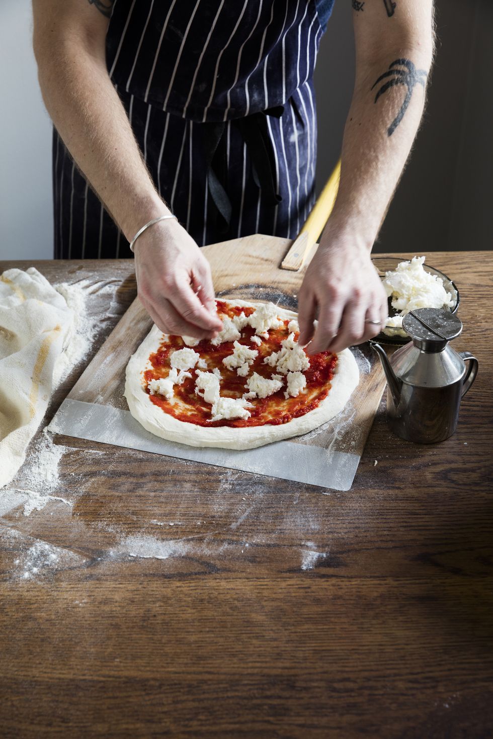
Q: Hey, how wide's the bowl of cheese at 412,292?
(A) 24.3 cm
(B) 7.0 cm
(C) 13.0 cm
(D) 45.2 cm
A: (C) 13.0 cm
Q: is the metal bowl at 392,266 thinner than 8 cm across
(A) Yes
(B) No
A: (B) No
Q: How long would the raw pizza be if I held it up to a ruler?
(A) 74.6 cm
(B) 46.8 cm
(C) 29.4 cm
(D) 18.4 cm
A: (C) 29.4 cm
Q: what length is the pizza dough
(A) 12.6 cm
(B) 26.6 cm
A: (B) 26.6 cm
